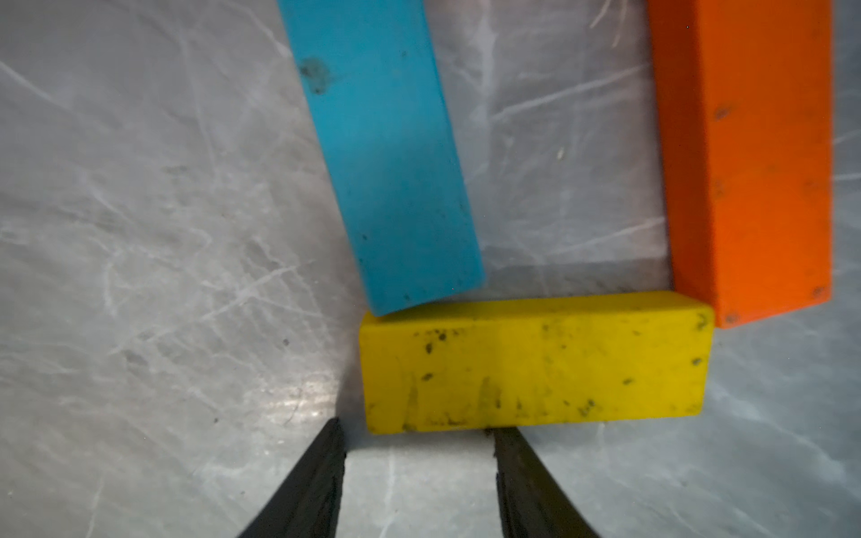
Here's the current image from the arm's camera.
I need the length of the yellow block at <537, 364>. Measure in inches.
Around 3.6 inches
I need the actual distance from the yellow block at <537, 364> to the blue block at <386, 153>, not the on-screen one. Measure in inches.
Around 2.4 inches
Compute the depth of the orange block at <745, 153> in camera coordinates. Measure in inches.
Around 2.8 inches
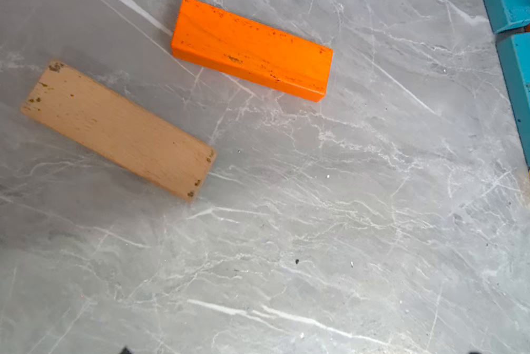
I need the length of the orange block. Measure in inches.
Around 3.4 inches
Compute the depth of the orange block in camera coordinates. Measure in inches.
Around 7.8 inches
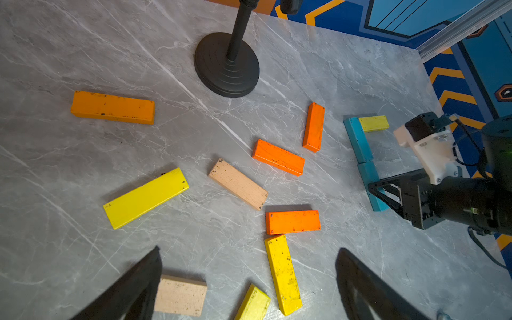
Compute the depth of the orange block in camera coordinates. Measure in inches.
Around 9.0 inches
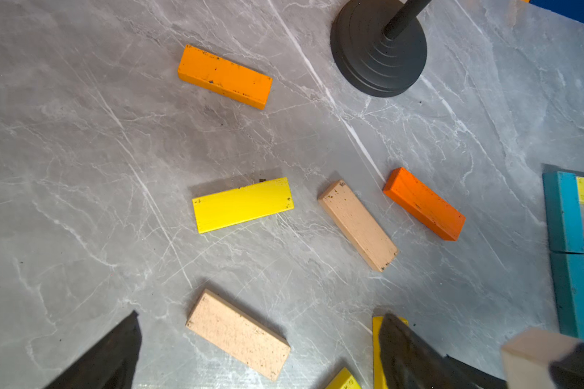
Compute the depth of the tan block in camera coordinates. Measure in inches.
Around 8.0 inches
